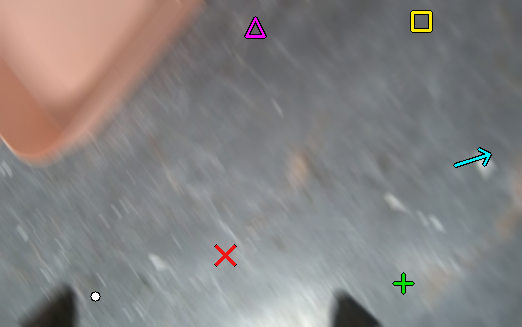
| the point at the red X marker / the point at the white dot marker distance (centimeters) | 12 |
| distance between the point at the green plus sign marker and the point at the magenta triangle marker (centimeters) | 18 |
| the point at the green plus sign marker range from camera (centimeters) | 20 |
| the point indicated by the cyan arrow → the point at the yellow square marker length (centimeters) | 8 |
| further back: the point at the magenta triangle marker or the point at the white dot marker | point at the white dot marker |
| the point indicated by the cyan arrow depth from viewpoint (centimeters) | 19 |
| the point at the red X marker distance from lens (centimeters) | 20 |
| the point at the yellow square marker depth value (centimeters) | 18 |
